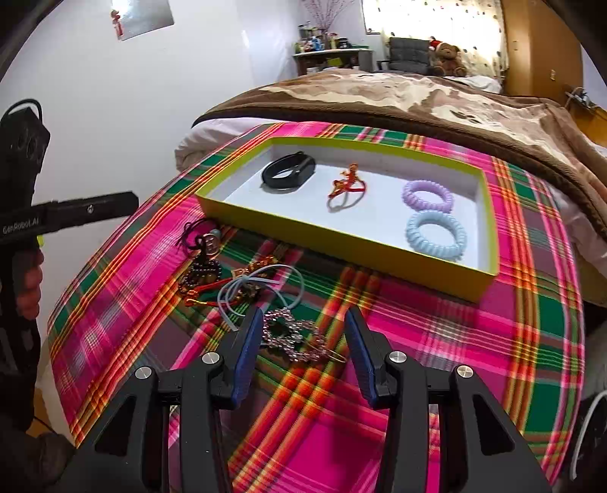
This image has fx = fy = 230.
Who's farther from the camera here, the spot at pixel (x=472, y=224) or the spot at pixel (x=484, y=239)? Tell me briefly.
I'd go with the spot at pixel (x=472, y=224).
Which is nearer to us in this shot, the spot at pixel (x=293, y=394) or the spot at pixel (x=486, y=184)? Tell me briefly.
The spot at pixel (x=293, y=394) sits closer.
The spot at pixel (x=255, y=247) vs the spot at pixel (x=254, y=409): is the first one nearer the camera? True or false?
False
How much distance separates the camera from the spot at pixel (x=481, y=352), in inches? Tell me briefly.
Its depth is about 4.3 inches.
How much distance lies between the spot at pixel (x=486, y=184) and the spot at pixel (x=481, y=352), point to point, in inches? Tell me briefly.
It's about 6.1 inches.
